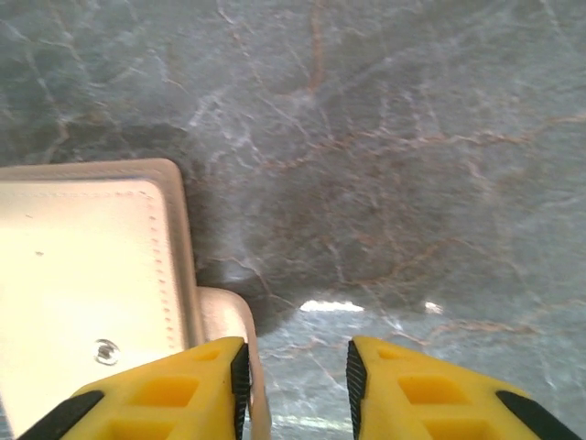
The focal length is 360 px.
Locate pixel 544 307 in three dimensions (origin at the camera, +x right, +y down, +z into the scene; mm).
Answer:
(69, 25, 99)

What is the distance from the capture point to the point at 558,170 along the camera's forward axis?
0.09 metres

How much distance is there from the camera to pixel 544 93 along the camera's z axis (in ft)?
0.28

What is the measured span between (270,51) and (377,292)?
0.07 metres

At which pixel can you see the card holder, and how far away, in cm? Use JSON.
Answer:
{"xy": [83, 293], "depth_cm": 10.0}

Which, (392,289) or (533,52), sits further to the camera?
(392,289)

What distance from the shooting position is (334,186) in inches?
3.92

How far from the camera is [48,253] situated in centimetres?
9.8

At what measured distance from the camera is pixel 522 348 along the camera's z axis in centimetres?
10.3

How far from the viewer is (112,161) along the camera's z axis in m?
0.11

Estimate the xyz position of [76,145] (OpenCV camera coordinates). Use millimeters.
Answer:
(-68, -22, 110)

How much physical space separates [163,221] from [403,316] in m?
0.07

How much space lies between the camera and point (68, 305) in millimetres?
102

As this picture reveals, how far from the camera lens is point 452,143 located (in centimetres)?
9.1

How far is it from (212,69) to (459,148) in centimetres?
6.8

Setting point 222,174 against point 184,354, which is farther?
point 222,174

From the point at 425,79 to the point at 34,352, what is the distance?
139 mm
